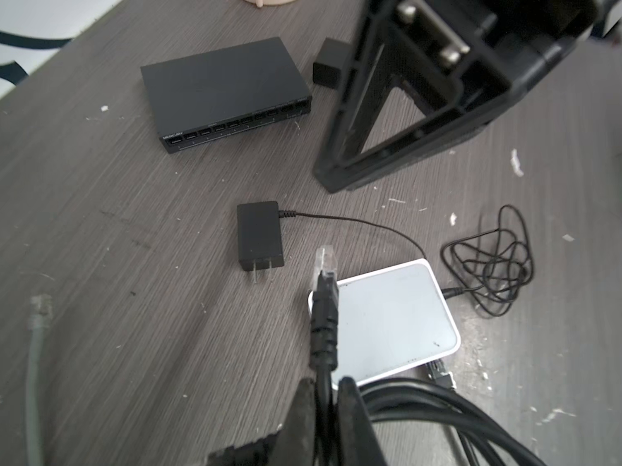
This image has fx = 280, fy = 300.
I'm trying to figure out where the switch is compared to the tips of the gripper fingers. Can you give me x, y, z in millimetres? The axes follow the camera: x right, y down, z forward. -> (-112, -201, 202)
